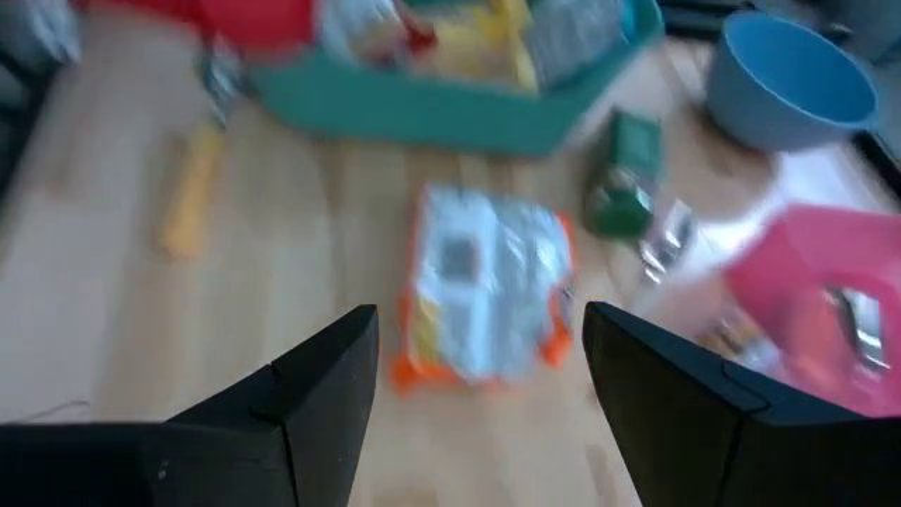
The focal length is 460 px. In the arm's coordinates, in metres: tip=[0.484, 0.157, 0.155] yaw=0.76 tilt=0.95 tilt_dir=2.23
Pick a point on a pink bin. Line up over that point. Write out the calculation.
Pink bin: at (824, 247)
Spot straight below the gripper: (425, 450)
Gap right in the image ≈ 0.302 m
Gap up in the image ≈ 0.151 m
Image right, in the arm's axes = (cos(yaw), sin(yaw)) = (cos(0.76), sin(0.76)) = (0.725, 0.689)
Image up, in the arm's axes = (-sin(yaw), cos(yaw)) = (-0.689, 0.725)
Move = gap right * image right + gap up * image up = 0.302 * (0.725, 0.689) + 0.151 * (-0.689, 0.725) = (0.115, 0.318) m
New position = tip + move = (0.484, 0.157) + (0.115, 0.318) = (0.599, 0.475) m
Distance to move = sqrt(0.115^2 + 0.318^2) = 0.338 m
Lined up to begin with (within 0.02 m)? 0.338 >= 0.02, so no
